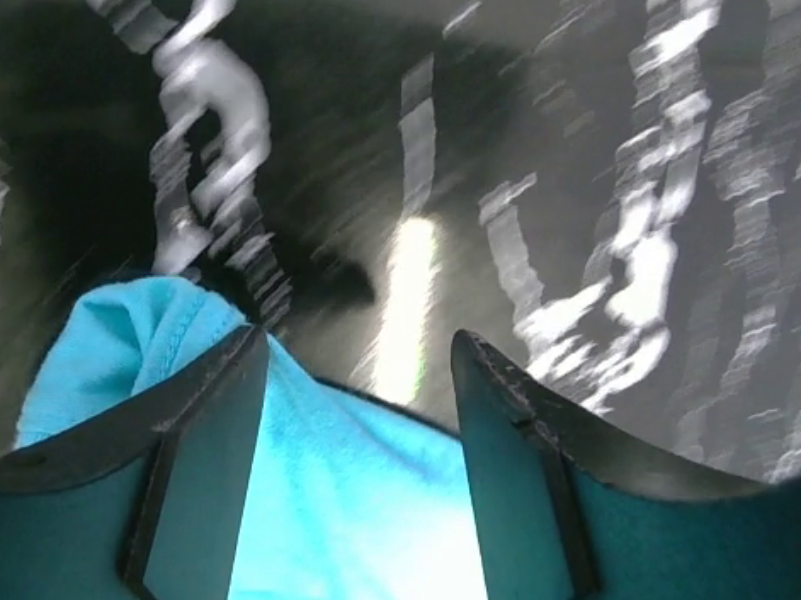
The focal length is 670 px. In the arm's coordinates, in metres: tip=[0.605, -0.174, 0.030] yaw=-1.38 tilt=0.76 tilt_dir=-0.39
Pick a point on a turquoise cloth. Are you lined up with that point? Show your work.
Turquoise cloth: pixel (357, 565)
Going straight down, the gripper lands at: (330, 325)
Offset right in the image ≈ 0.006 m
Offset up in the image ≈ -0.066 m
Image right, in the arm's axes = (cos(yaw), sin(yaw)) = (cos(-1.38), sin(-1.38)) = (0.190, -0.982)
Image up, in the arm's axes = (-sin(yaw), cos(yaw)) = (0.982, 0.190)
Move = offset right * image right + offset up * image up = 0.006 * (0.190, -0.982) + (-0.066) * (0.982, 0.190) = (-0.064, -0.018) m
Target = tip + move = (0.605, -0.174) + (-0.064, -0.018) = (0.541, -0.192) m
Distance to move = sqrt((-0.064)^2 + (-0.018)^2) = 0.066 m
Lined up (within 0.02 m)? 0.066 >= 0.02, so no
